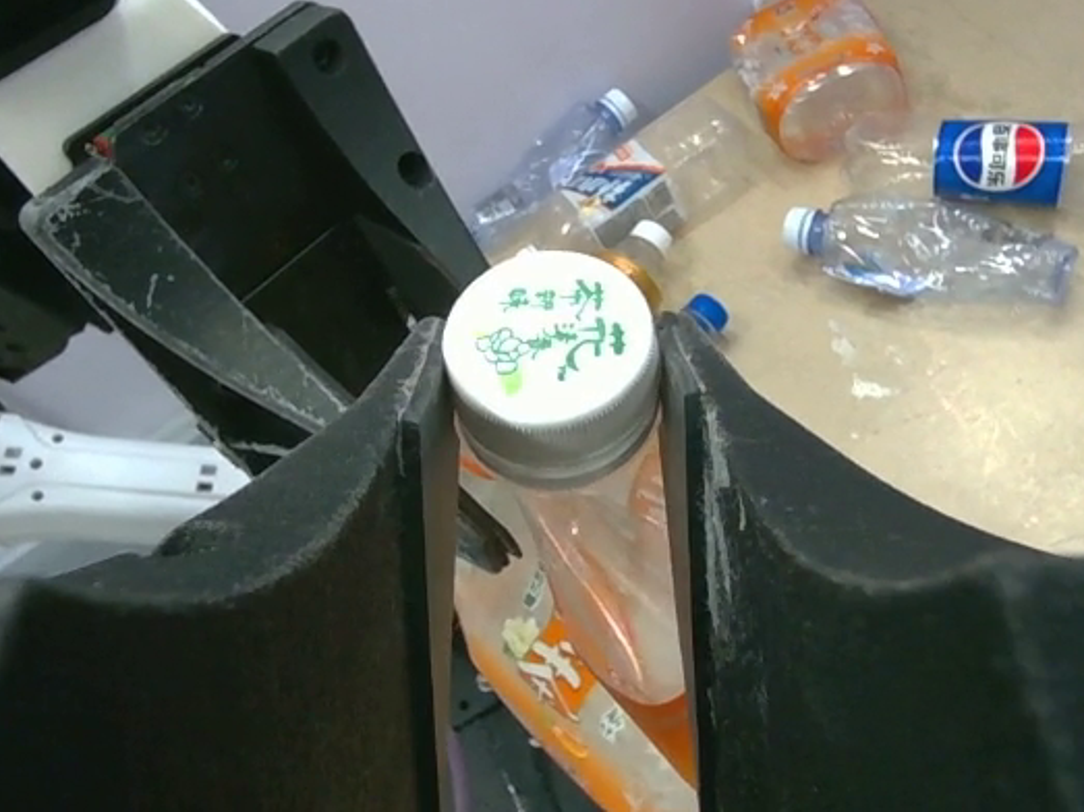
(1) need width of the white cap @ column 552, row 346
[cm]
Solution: Around 3.0 cm, I'd say.
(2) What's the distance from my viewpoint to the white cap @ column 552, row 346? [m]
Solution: Roughly 0.134 m from the viewpoint.
